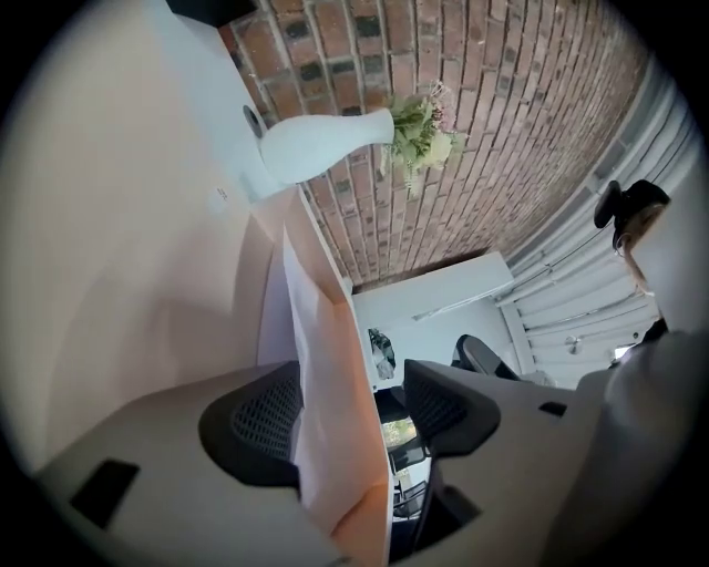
<question>Range to the spot at pixel (212, 364), in cm?</question>
<answer>About 7.2cm</answer>
<question>What distance is the spot at pixel (425, 379) from the camera at, in cm?</question>
<answer>About 6.6cm</answer>
<question>Could you work out the distance between the spot at pixel (425, 379) and the spot at pixel (234, 157), in cm?</question>
<answer>About 23.9cm</answer>
<question>Can you tell how far the spot at pixel (485, 358) is from the camera, in cm?</question>
<answer>About 16.0cm</answer>
